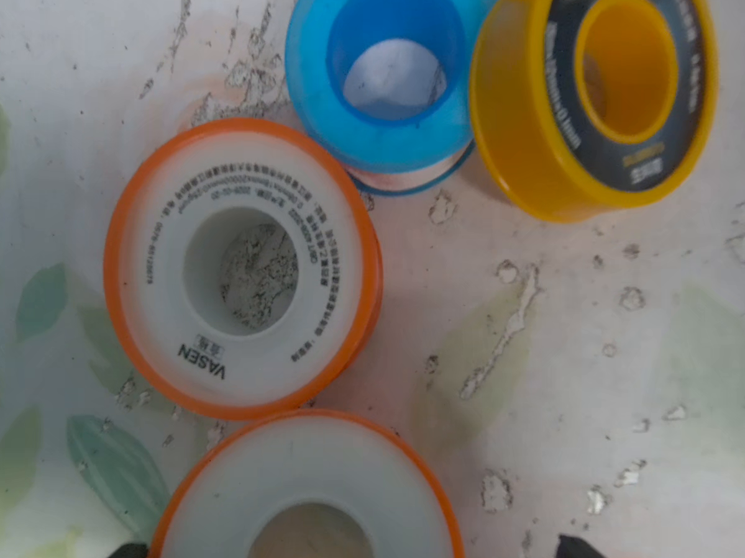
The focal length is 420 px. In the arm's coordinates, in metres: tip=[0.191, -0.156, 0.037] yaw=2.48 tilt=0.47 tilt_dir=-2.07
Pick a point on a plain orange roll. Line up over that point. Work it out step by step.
Plain orange roll: pixel (306, 550)
Spot straight below the gripper: (358, 489)
Error right in the picture ≈ -0.016 m
Error up in the picture ≈ -0.019 m
Picture right, in the arm's axes = (cos(yaw), sin(yaw)) = (cos(2.48), sin(2.48)) = (-0.789, 0.614)
Picture up, in the arm's axes = (-sin(yaw), cos(yaw)) = (-0.614, -0.789)
Move = error right · picture right + error up · picture up = -0.016 · (-0.789, 0.614) + (-0.019) · (-0.614, -0.789) = (0.024, 0.005) m
Goal = tip + move = (0.191, -0.156) + (0.024, 0.005) = (0.215, -0.151) m
Distance to move = √(0.024² + 0.005²) = 0.025 m
Already lined up (within 0.02 m)? 0.025 ≥ 0.02, so no
